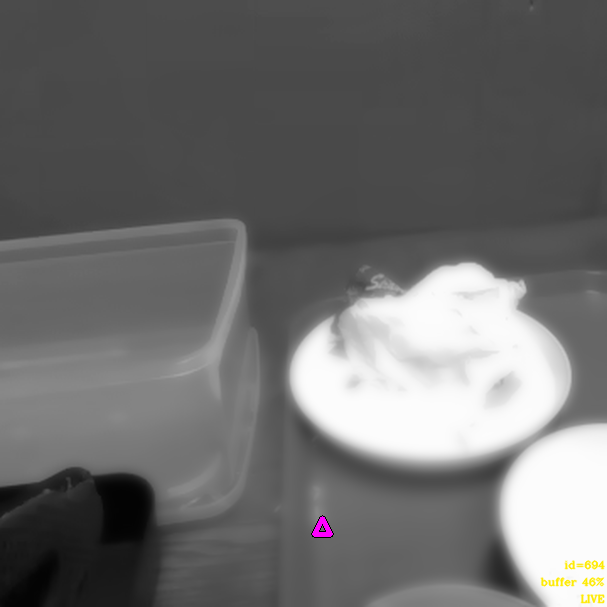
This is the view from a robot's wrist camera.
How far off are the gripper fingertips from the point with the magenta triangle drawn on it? 0.205 m
